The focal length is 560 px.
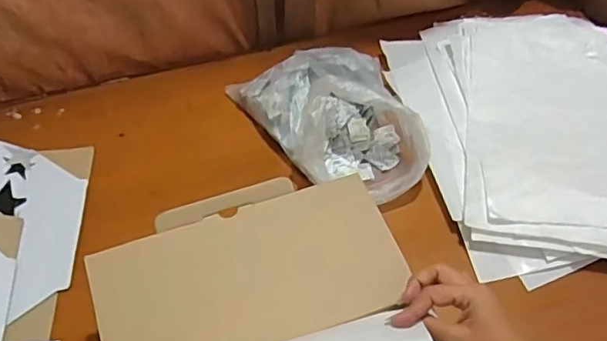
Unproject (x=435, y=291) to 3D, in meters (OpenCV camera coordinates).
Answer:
(0.107, 0.098, 0.442)

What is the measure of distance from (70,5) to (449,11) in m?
0.569

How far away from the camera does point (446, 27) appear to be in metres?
0.855

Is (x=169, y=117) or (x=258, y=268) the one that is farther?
(x=169, y=117)

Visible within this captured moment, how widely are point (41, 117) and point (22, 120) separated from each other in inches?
1.00

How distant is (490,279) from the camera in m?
0.621

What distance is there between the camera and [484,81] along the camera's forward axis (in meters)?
0.777

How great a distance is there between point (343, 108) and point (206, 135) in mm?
189

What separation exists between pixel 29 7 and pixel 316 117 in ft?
1.260

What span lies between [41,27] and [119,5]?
104 millimetres

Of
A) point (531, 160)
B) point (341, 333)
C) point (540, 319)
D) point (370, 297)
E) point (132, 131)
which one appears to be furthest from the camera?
point (132, 131)

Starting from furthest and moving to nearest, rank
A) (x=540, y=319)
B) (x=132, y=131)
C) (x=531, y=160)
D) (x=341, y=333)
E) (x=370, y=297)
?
(x=132, y=131) > (x=531, y=160) > (x=540, y=319) > (x=370, y=297) > (x=341, y=333)

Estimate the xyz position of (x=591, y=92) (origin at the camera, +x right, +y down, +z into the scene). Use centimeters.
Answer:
(39.2, -10.4, 76.4)

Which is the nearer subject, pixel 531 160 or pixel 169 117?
pixel 531 160

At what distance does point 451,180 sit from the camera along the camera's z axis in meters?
0.685

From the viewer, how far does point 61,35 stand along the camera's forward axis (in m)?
0.758

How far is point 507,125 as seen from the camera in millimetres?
723

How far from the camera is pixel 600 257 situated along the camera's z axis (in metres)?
0.601

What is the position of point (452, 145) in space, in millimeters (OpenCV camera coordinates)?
(193, -30, 723)

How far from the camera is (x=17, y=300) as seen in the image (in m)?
0.595

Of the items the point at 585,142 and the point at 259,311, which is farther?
the point at 585,142

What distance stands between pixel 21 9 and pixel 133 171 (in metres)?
0.237

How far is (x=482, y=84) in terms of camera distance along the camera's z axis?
30.53 inches
